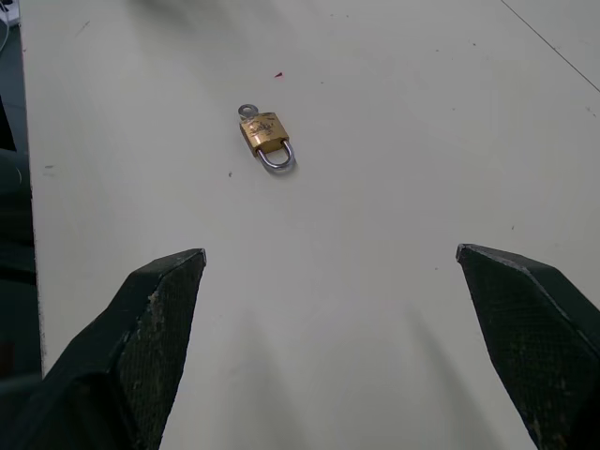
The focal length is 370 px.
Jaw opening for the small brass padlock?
2.5 cm
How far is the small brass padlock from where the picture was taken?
21.9 cm
